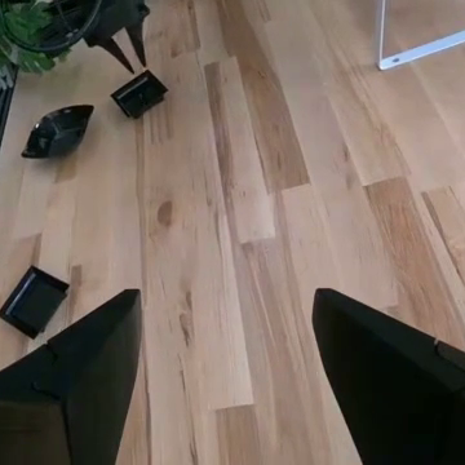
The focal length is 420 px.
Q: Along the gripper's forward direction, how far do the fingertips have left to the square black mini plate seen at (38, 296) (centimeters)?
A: 28.6 cm ahead.
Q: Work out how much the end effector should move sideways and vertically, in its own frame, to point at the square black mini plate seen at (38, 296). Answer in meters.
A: Go 0.173 m to the left and 0.160 m down.
